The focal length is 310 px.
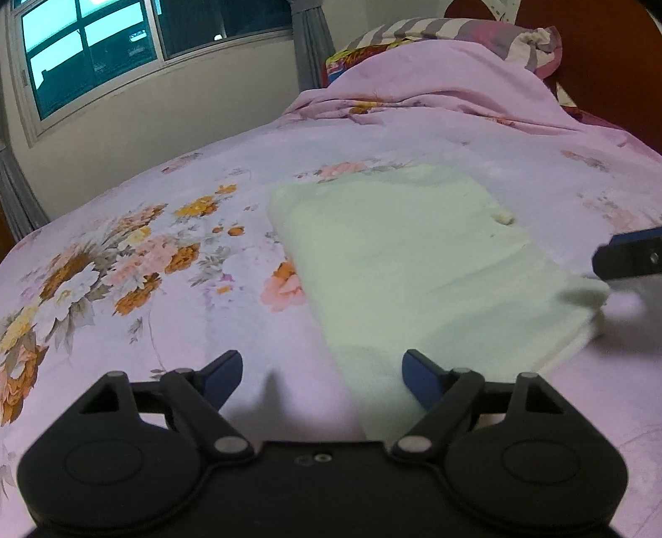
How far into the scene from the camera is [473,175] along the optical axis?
353 millimetres

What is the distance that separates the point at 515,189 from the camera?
0.32 metres

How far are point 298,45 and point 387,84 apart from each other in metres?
1.07

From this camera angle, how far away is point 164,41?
3.631ft

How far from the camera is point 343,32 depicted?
139.2 centimetres

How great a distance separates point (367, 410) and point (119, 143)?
1694 millimetres

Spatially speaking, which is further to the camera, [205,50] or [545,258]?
[205,50]

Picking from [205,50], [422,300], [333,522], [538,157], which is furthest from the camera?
[205,50]

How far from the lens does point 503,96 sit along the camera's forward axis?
523mm

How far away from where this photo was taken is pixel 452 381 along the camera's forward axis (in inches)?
3.86

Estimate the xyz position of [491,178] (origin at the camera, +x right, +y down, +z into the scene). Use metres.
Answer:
(0.203, -0.115, 0.344)

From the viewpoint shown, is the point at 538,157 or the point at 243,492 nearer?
the point at 243,492

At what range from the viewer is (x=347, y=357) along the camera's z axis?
0.568 ft

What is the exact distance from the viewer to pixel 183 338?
0.21 metres

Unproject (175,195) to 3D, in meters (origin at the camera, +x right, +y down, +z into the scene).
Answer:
(-0.280, -0.136, 0.504)

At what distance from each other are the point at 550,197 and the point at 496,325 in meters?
0.24

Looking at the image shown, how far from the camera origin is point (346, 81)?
28.53 inches

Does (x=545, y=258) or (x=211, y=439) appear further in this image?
(x=545, y=258)

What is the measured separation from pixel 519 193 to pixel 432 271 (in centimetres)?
20.8

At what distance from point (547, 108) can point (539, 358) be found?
692 mm

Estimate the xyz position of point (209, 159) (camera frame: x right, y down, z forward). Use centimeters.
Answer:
(-28.5, -26.2, 66.6)

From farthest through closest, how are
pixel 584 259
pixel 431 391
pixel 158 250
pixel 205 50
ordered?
pixel 205 50 > pixel 158 250 > pixel 584 259 > pixel 431 391

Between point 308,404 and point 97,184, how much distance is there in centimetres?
171.0
